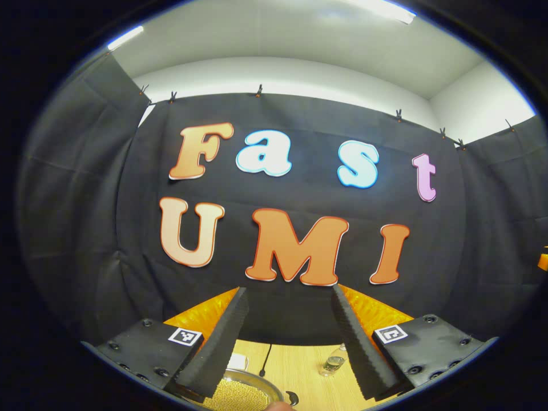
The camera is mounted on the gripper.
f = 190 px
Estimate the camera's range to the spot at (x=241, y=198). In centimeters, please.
approximately 45.1 centimeters
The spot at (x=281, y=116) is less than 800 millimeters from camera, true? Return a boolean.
true
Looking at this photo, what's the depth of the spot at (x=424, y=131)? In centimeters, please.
approximately 40.5 centimeters
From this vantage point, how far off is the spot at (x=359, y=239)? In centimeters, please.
approximately 41.7 centimeters
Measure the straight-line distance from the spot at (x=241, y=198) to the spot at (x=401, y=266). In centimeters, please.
approximately 50.1 centimeters
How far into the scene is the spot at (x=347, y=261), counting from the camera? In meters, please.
approximately 0.413 meters
